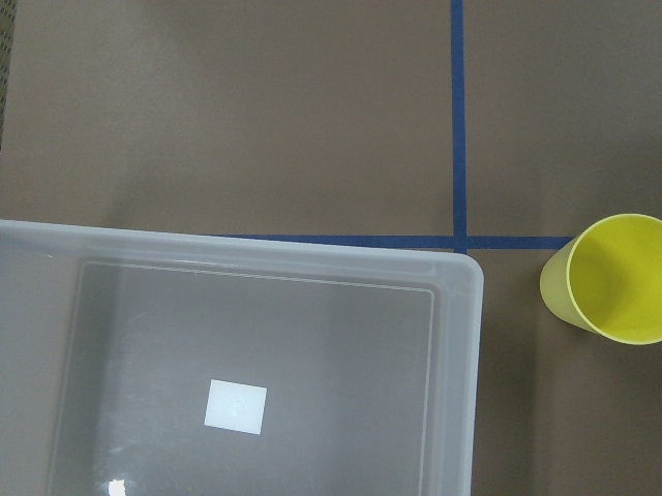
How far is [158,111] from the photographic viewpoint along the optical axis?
1.325 ft

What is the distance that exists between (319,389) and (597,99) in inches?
12.07

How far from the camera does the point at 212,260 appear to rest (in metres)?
0.38

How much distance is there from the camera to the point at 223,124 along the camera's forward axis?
1.301ft

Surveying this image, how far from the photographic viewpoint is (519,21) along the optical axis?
1.253 feet

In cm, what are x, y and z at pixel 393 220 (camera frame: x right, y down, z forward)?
(4.8, -2.3, 37.3)

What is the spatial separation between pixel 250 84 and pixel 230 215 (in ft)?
0.36

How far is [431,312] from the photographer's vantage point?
1.182 ft

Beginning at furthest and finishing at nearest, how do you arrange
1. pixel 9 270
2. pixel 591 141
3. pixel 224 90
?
pixel 224 90, pixel 591 141, pixel 9 270

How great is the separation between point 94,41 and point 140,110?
0.08 metres

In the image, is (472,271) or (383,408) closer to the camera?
(472,271)

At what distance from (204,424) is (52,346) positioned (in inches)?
5.37

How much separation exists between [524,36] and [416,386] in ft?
0.94

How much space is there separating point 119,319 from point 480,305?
0.28 meters

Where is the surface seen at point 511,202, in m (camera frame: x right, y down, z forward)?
(0.137, -0.037, 0.366)

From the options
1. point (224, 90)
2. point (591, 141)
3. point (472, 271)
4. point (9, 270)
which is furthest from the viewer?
point (224, 90)

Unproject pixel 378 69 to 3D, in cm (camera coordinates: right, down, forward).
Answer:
(3.8, -14.7, 38.9)

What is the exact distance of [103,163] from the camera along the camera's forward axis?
404 millimetres

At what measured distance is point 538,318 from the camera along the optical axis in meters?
0.35

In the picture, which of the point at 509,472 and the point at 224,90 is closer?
the point at 509,472

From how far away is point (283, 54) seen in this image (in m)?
0.40

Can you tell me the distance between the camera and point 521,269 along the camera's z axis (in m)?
0.36
